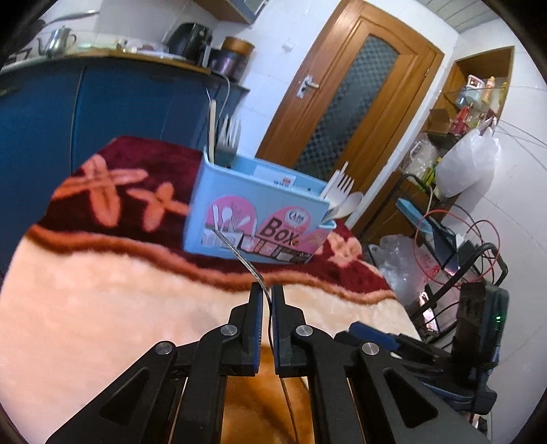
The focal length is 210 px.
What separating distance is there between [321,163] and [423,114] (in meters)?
0.886

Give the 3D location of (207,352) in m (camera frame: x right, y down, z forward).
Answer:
(-0.022, 0.042, 0.064)

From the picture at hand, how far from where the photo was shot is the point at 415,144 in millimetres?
1007

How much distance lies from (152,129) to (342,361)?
3.146 feet

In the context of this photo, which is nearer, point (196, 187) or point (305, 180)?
point (196, 187)

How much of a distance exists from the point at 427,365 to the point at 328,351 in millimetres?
131

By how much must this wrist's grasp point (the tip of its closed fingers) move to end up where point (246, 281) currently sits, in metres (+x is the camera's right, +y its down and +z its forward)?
(-0.025, 0.019, 0.100)

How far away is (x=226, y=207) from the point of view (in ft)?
0.667

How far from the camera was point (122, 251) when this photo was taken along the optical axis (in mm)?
178

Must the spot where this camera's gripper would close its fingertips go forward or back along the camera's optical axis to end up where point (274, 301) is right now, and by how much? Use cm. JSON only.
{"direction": "back", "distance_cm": 2.8}

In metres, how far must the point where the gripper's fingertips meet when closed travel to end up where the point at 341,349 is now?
0.069

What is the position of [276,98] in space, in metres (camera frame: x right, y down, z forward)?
(0.050, -0.959, 1.271)

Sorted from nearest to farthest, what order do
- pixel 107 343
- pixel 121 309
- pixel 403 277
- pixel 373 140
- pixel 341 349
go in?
pixel 341 349
pixel 107 343
pixel 121 309
pixel 403 277
pixel 373 140

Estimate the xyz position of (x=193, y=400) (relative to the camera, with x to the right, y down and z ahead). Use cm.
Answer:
(-2.1, 4.6, 4.2)

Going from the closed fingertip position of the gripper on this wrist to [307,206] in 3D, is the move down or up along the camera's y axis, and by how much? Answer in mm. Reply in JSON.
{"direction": "up", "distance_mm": 65}

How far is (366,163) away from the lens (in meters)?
1.339

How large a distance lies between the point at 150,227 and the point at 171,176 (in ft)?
0.441

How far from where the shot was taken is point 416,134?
3.500 ft

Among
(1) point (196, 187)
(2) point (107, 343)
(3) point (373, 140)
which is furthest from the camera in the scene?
(3) point (373, 140)

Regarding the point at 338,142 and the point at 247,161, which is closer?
the point at 247,161

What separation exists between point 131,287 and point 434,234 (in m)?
0.569

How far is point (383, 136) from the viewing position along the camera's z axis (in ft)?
3.966

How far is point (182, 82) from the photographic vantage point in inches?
26.52

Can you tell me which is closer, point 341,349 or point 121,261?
point 341,349

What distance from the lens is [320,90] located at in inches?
43.95

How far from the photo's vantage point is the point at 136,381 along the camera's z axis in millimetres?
47

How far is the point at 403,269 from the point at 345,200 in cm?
32.7
